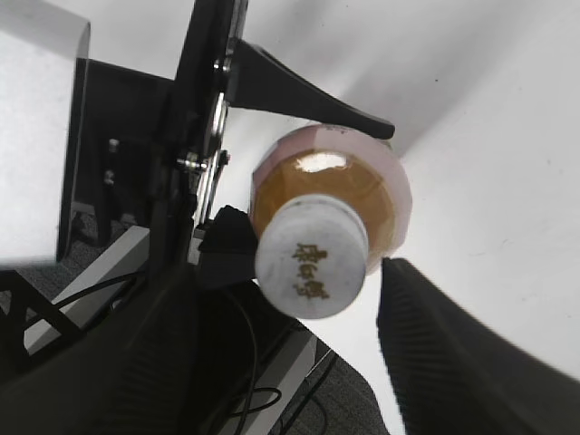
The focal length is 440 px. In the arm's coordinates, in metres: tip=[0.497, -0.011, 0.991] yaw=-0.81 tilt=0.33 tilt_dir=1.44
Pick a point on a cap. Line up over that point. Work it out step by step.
Cap: pixel (313, 257)
Where the gripper would land: (287, 294)
Offset right in the image ≈ 0.009 m
Offset up in the image ≈ 0.015 m
Image right, in the arm's axes = (cos(yaw), sin(yaw)) = (cos(-0.81), sin(-0.81)) = (0.689, -0.724)
Image up, in the arm's axes = (-sin(yaw), cos(yaw)) = (0.724, 0.689)
Move = offset right × image right + offset up × image up = 0.009 × (0.689, -0.724) + 0.015 × (0.724, 0.689) = (0.017, 0.004) m
Goal = tip + move = (0.497, -0.011) + (0.017, 0.004) = (0.514, -0.007) m
Distance to move = √(0.017² + 0.004²) = 0.017 m
Lined up before the move (within 0.02 m)? 0.017 < 0.02, so yes
